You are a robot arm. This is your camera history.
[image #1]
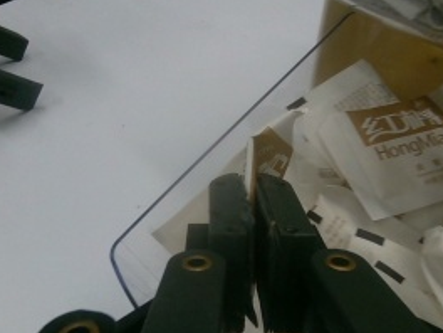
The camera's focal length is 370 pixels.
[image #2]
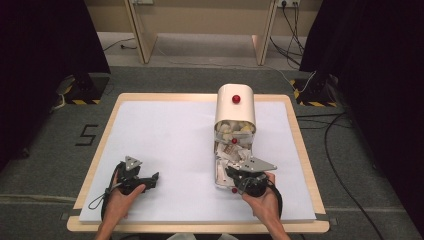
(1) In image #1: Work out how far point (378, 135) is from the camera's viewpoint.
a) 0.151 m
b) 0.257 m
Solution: a) 0.151 m
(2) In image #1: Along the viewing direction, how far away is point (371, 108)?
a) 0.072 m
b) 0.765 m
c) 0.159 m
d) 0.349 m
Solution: c) 0.159 m
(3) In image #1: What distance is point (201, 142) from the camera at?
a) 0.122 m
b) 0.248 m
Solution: b) 0.248 m
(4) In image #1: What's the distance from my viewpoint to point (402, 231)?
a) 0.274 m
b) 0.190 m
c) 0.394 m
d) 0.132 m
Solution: d) 0.132 m
